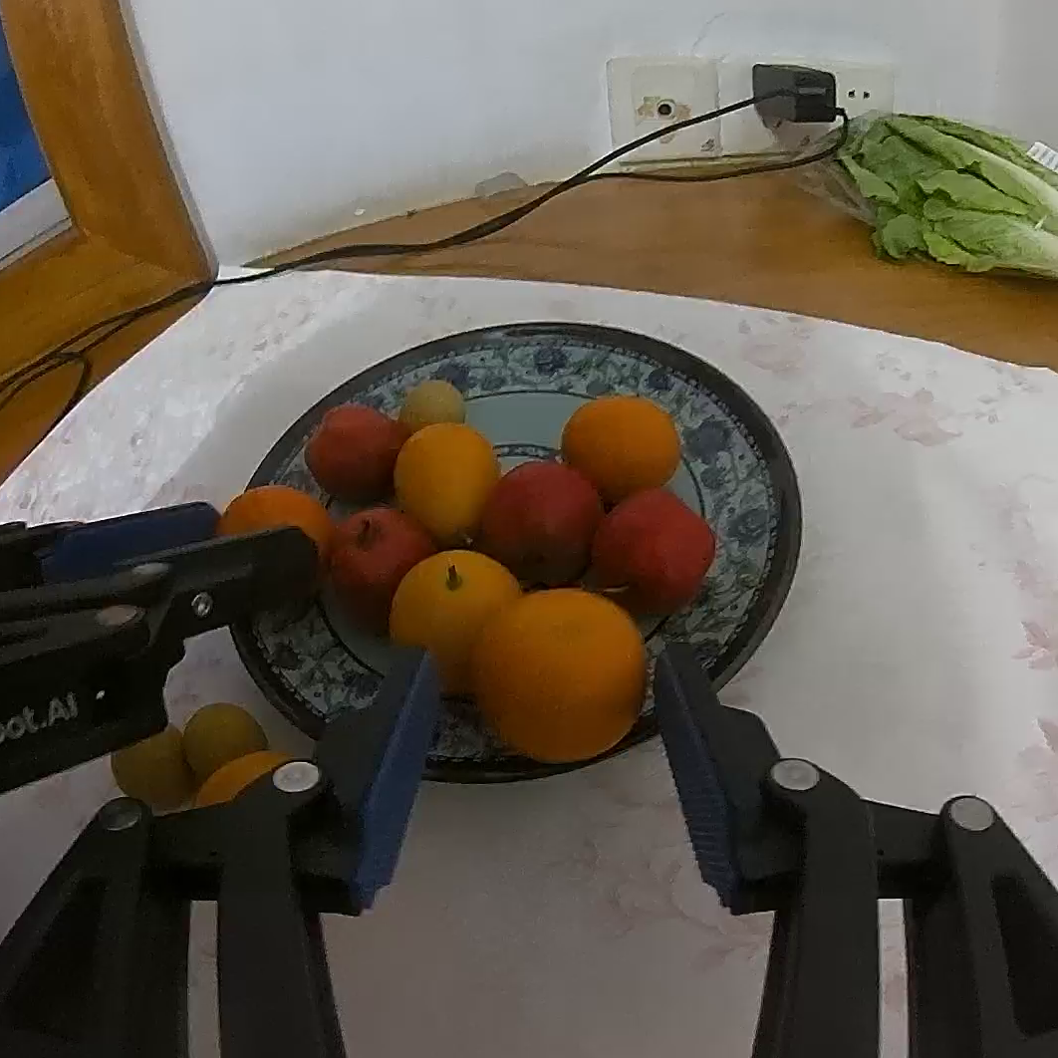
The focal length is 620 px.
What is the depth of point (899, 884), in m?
0.060
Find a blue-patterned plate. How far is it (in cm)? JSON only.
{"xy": [524, 379], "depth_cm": 23.4}
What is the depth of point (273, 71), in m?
0.322
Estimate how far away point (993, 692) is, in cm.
12.9
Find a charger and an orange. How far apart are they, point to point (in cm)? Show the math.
Charger: pixel (800, 96), depth ≈ 33.8 cm
Orange: pixel (557, 666), depth ≈ 10.2 cm
Offset across the image ≈ 36.1 cm
Depth offset = 33.8 − 10.2 = 23.6 cm
Total distance = √(offset across the image² + depth offset²) = √(36.1² + 23.6²) = 43.1 cm
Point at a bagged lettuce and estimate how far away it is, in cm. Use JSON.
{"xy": [960, 194], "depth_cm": 27.6}
